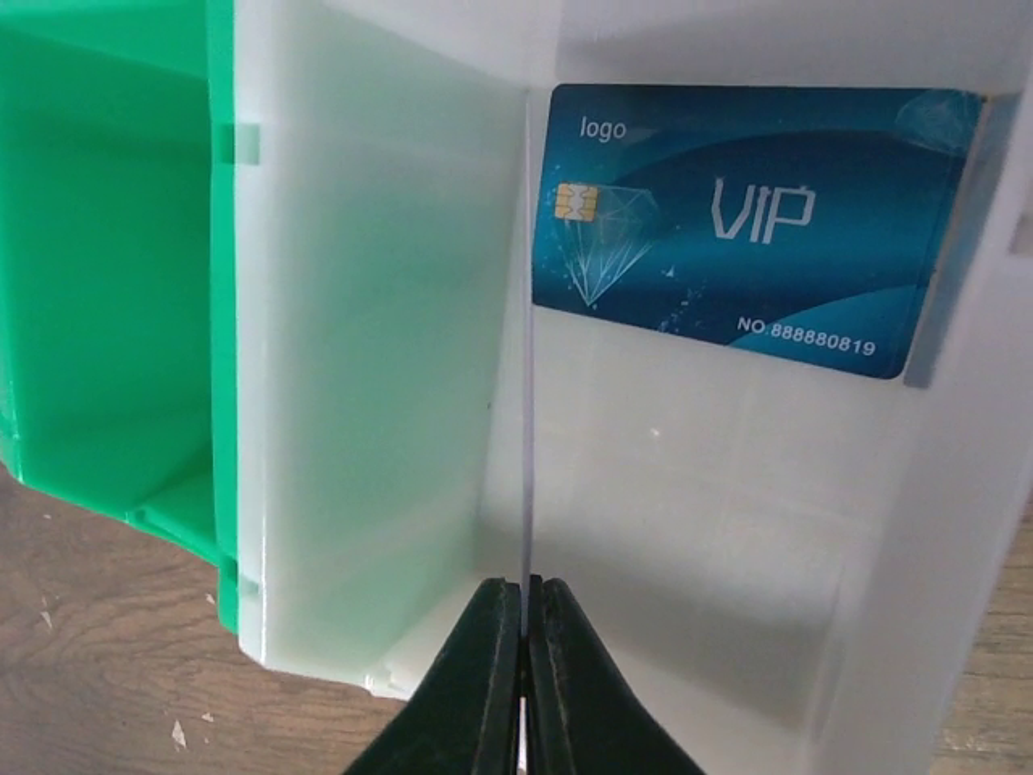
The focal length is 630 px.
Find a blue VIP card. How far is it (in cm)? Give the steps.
Pixel: (769, 222)
Opposite edges: (542, 181), (943, 238)
Apparent size = √((943 − 542)² + (238 − 181)²) = 405 px
Real size ≈ 8.7 cm
Distance from the camera = focal length × real size ÷ apparent size = 630 × 8.7 ÷ 405 = 13.5 cm
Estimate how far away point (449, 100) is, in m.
0.137
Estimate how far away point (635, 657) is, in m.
0.175
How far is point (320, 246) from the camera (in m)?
0.120
